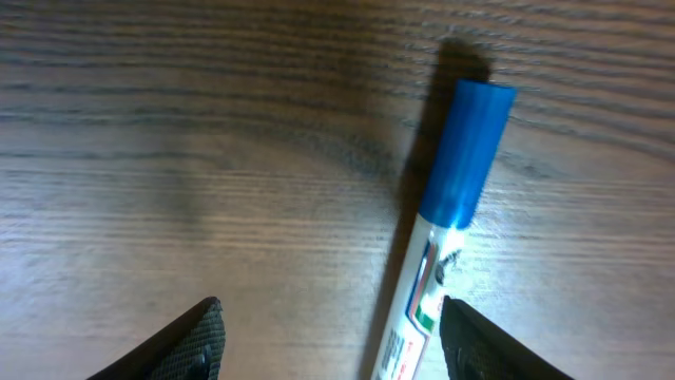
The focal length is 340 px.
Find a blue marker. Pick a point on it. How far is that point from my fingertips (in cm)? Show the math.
Where the fingertips would meet: pixel (333, 314), depth ≈ 9.5 cm
Blue marker: pixel (483, 100), depth ≈ 8.3 cm
Ahead = object depth − fingertip depth = 8.3 − 9.5 = -1.2 cm
Right of the fingertips ≈ 3.6 cm
Down from the fingertips ≈ -5.6 cm
Straight-line distance = √(ahead² + right² + down²) = √((-1.2)² + 3.6² + (-5.6)²) = 6.8 cm
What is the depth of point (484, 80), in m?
0.092
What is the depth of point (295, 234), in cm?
11.2
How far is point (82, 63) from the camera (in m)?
0.089
